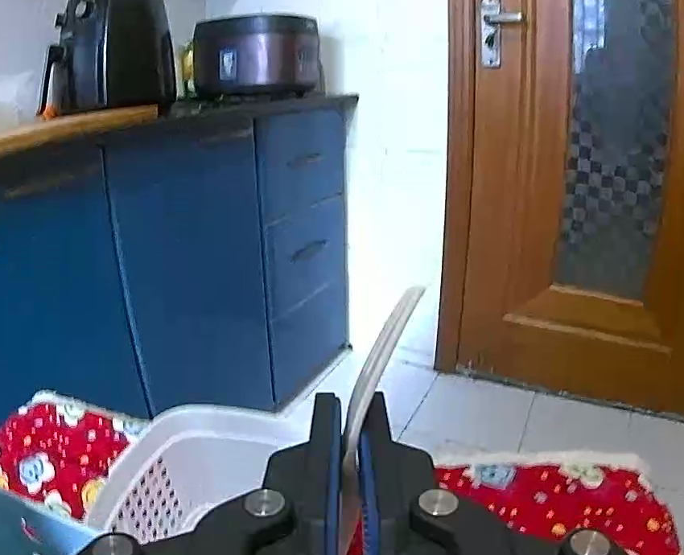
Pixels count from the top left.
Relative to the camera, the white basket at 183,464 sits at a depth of 29.4 centimeters.
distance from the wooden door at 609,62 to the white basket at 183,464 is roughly 116.3 centimeters
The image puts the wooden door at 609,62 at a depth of 95.1 centimeters.
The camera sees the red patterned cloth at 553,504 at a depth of 29.7 centimeters.
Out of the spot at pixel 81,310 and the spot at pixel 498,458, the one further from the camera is the spot at pixel 81,310.
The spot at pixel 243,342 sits 107.8 centimeters from the camera.
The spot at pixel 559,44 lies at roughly 98.9 centimeters from the camera.
